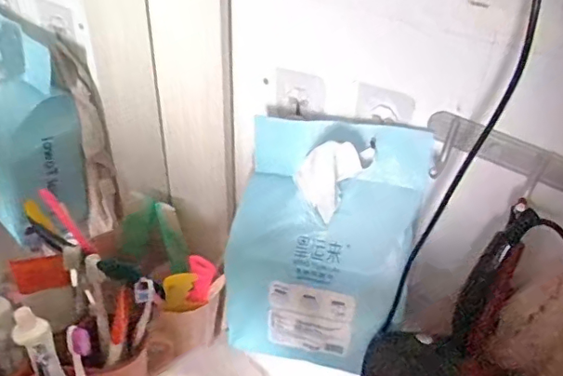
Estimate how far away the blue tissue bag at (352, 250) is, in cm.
53.0
